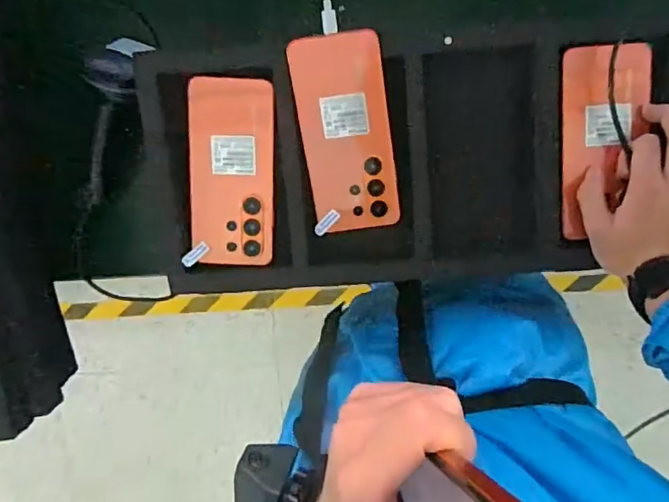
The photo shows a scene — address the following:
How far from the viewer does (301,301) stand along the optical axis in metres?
1.406

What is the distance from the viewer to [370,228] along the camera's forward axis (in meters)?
0.510

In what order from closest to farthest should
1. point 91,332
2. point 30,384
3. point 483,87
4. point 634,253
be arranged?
point 634,253 < point 483,87 < point 30,384 < point 91,332

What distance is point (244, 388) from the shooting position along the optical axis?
4.706 ft

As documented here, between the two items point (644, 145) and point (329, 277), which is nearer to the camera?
point (644, 145)

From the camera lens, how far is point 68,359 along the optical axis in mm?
622

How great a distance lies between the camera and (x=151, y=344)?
144.0cm

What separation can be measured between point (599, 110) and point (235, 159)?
0.332 metres

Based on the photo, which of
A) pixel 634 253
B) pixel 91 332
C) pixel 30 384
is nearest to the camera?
pixel 634 253

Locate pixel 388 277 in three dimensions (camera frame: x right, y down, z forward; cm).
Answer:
(5.2, 2.5, 51.7)

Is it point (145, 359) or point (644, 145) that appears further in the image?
point (145, 359)

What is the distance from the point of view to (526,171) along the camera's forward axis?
493 millimetres

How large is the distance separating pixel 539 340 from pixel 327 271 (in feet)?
0.683

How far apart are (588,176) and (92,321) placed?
1.299m

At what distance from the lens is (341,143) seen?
0.488 m

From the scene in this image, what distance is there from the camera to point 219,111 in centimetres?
50.0

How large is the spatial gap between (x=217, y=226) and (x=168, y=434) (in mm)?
1121

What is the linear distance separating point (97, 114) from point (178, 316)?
0.923 m

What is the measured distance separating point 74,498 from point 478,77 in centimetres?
153.7

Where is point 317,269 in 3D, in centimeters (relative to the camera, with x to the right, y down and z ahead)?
(-1.6, 1.8, 52.4)

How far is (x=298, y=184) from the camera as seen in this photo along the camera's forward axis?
50.5 cm

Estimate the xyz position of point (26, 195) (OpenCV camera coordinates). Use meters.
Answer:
(-0.299, -0.054, 0.555)
